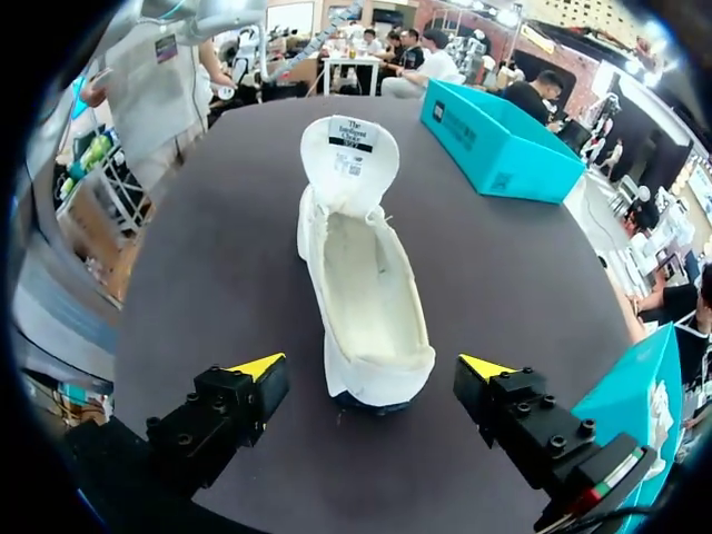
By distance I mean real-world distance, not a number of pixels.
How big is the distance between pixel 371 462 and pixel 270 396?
16.2 cm

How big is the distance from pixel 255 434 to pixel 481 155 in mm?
483

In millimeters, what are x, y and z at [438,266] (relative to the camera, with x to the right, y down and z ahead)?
(88, -10, 300)

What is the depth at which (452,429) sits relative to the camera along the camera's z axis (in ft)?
0.643

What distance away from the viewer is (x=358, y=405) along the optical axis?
0.668 feet

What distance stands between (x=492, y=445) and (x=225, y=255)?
0.337m

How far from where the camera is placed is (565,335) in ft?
0.859

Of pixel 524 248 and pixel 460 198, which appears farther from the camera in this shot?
pixel 460 198

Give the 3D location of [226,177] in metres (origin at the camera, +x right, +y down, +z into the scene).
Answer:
(-0.281, -0.185, 0.360)

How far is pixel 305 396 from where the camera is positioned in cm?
20.3

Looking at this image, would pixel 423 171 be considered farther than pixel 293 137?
No

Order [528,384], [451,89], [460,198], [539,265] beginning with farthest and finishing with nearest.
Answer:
[451,89], [460,198], [539,265], [528,384]

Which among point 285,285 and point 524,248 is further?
point 524,248

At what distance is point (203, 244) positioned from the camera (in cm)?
27.9

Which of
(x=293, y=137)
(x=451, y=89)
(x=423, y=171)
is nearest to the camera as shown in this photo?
(x=423, y=171)

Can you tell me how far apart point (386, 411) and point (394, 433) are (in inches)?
1.02

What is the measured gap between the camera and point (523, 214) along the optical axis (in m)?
0.392

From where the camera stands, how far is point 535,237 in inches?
14.22

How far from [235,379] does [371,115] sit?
689 mm

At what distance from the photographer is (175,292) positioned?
0.235m

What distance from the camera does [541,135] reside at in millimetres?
437

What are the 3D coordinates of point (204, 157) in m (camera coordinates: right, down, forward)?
(-0.400, -0.277, 0.400)

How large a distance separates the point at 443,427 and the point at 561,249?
404 millimetres
